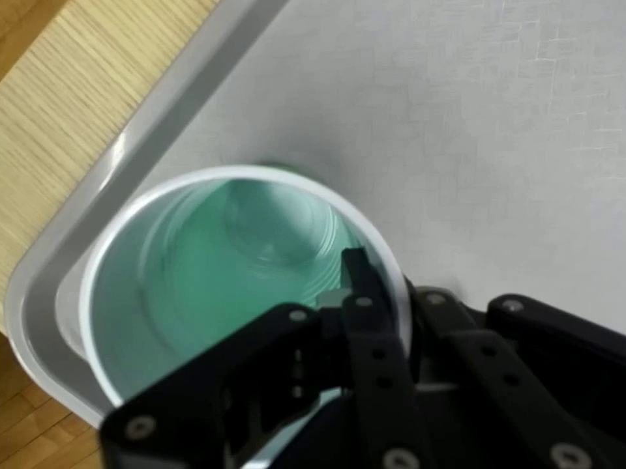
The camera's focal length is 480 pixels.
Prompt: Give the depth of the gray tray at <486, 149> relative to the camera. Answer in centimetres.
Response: Roughly 23.5 cm from the viewpoint.

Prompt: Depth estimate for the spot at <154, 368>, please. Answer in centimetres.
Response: Its depth is about 17.0 cm.

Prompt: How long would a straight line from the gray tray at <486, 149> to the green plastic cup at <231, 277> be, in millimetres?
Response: Just about 137 mm.

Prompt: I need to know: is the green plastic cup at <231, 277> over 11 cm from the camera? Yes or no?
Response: Yes

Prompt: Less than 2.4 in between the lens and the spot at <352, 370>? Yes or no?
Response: No

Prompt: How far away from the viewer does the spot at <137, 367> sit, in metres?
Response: Maybe 0.164 m.

